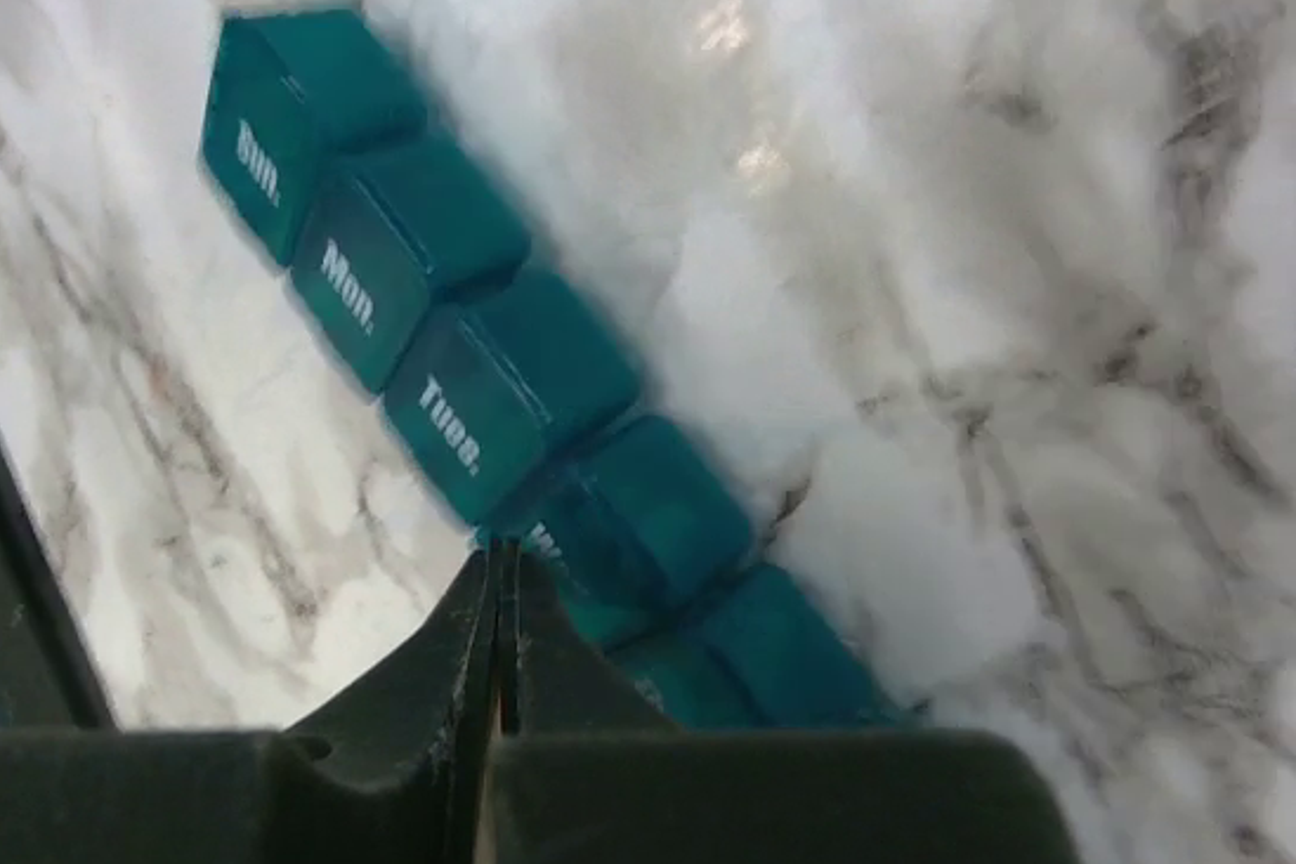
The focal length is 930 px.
the teal pill organizer at (411, 230), width
Report lengths in cm. Number only. -> 3.7
The teal pill organizer at (411, 230) is how far from the camera? Report lengths in cm. Number only. -> 14.0
